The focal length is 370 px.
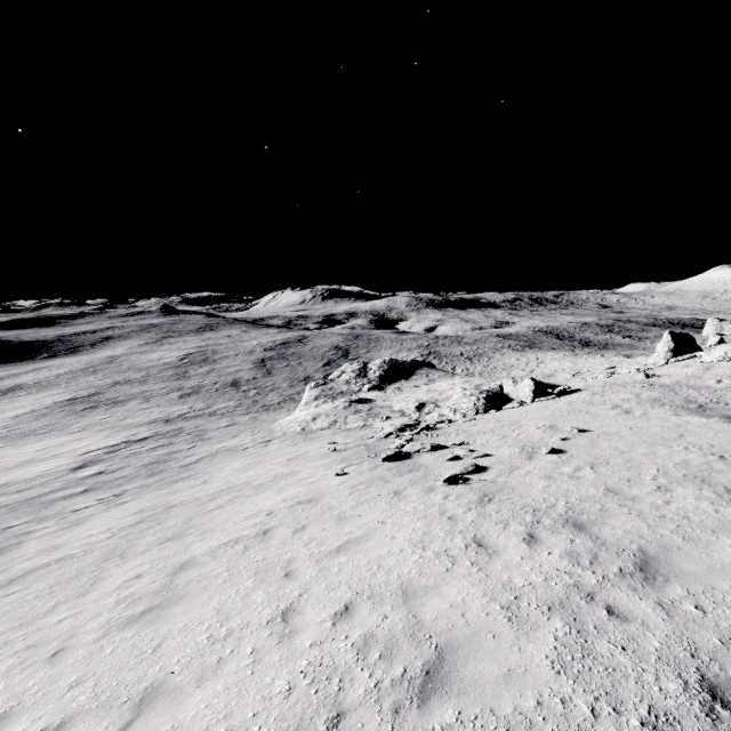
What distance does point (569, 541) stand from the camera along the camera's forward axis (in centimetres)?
732

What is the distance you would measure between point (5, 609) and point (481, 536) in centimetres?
1102

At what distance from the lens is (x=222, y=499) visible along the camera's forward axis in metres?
14.3

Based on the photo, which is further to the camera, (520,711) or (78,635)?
(78,635)

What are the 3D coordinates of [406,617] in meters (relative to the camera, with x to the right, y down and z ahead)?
(0.65, 4.06, 5.89)

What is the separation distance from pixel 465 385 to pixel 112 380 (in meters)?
63.5

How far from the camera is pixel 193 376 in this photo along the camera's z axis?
6656 cm

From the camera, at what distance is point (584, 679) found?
4367 millimetres

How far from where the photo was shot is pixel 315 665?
521 centimetres

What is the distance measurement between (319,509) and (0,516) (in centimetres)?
1552

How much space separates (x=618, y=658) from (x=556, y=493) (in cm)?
542

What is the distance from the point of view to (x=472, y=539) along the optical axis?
8.03 metres

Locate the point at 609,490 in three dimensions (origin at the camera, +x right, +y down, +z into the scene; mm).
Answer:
(6255, 3208, 9375)

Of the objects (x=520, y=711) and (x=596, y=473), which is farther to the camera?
(x=596, y=473)

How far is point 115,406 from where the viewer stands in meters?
49.7

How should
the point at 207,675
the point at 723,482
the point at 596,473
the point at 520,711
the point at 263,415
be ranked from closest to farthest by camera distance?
the point at 520,711 < the point at 207,675 < the point at 723,482 < the point at 596,473 < the point at 263,415

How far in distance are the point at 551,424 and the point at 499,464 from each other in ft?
20.3

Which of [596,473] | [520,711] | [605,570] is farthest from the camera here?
[596,473]

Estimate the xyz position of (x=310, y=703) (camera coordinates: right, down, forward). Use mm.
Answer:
(-697, 4249, 4602)

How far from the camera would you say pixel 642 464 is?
35.3 feet

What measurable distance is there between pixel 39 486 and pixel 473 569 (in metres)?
24.8

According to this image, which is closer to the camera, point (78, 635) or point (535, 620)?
point (535, 620)

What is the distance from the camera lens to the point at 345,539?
29.9ft
